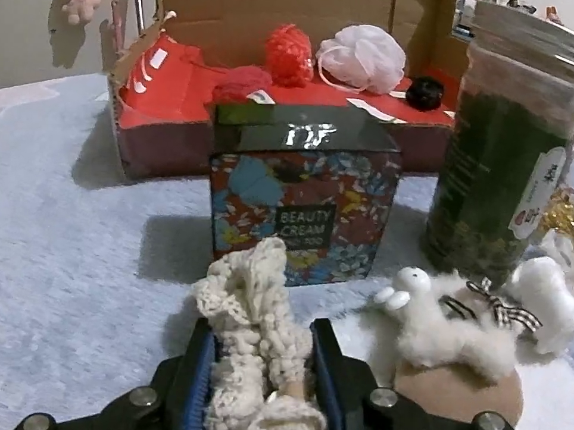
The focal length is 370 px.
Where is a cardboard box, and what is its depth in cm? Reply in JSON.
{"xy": [312, 176], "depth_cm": 12.0}
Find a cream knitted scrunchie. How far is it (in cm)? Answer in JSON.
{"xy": [259, 413], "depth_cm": 8.0}
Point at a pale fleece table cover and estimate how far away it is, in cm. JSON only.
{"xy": [8, 281], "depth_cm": 14.1}
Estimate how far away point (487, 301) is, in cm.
12.4
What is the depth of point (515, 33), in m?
0.094
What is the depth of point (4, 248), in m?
0.157
